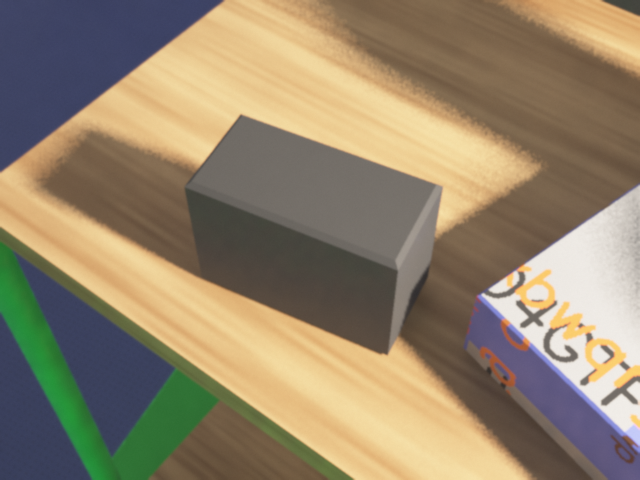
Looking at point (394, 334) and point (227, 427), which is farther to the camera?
point (227, 427)

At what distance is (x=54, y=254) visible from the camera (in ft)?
0.850

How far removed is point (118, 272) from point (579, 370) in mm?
132

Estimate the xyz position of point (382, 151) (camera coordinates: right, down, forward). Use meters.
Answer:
(0.020, -0.029, 0.284)

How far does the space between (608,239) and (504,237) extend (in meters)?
0.040

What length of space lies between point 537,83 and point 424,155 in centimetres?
5.4

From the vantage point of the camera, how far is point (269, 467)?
19.68 inches

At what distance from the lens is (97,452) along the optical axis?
41.4cm

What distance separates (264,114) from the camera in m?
0.295

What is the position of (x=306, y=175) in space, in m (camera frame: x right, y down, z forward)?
(-0.003, -0.016, 0.220)

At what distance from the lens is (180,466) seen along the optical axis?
0.500 meters

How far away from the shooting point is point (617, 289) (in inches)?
8.59

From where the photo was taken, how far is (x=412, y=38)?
12.53 inches

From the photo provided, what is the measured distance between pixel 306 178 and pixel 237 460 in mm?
320

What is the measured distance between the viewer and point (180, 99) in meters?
0.299

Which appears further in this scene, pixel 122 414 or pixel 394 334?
pixel 122 414

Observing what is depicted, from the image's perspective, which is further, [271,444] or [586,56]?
[271,444]
